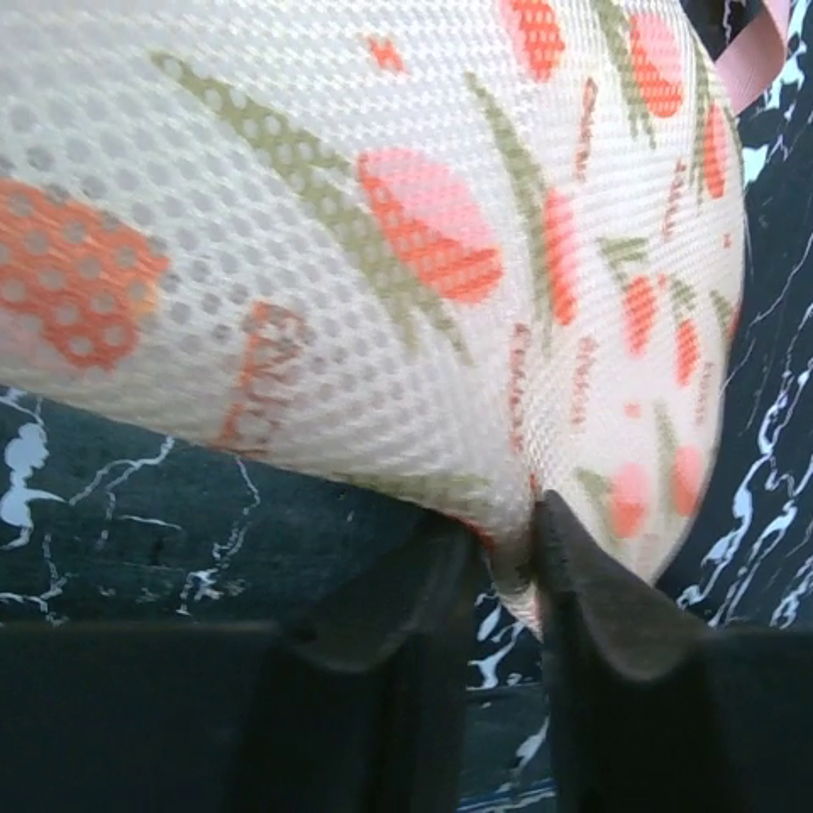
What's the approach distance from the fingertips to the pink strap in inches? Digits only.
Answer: 6
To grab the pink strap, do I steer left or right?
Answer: right
